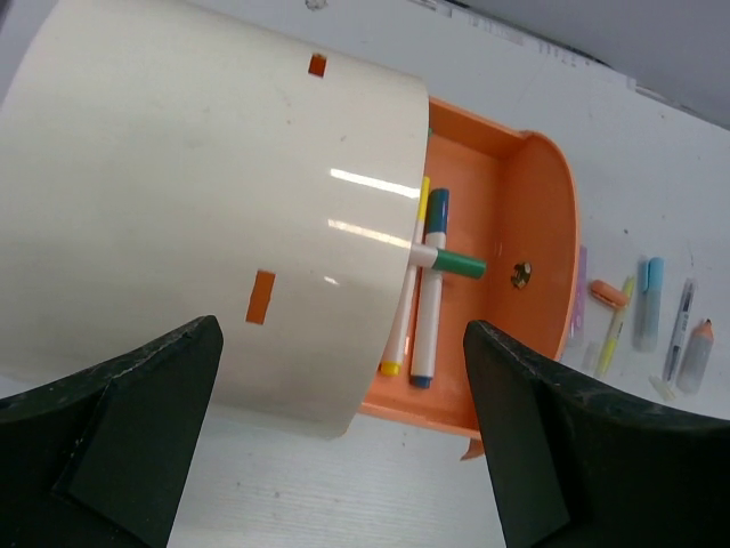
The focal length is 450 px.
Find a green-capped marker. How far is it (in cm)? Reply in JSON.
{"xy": [454, 263], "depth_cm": 25.6}
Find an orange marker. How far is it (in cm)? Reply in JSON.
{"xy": [608, 292], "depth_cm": 52.1}
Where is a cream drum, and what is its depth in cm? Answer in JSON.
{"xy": [194, 218], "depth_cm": 17.4}
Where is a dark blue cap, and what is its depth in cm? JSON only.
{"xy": [438, 210], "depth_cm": 27.8}
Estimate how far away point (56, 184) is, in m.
0.16
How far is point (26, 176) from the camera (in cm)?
16.1
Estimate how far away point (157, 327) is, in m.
0.18
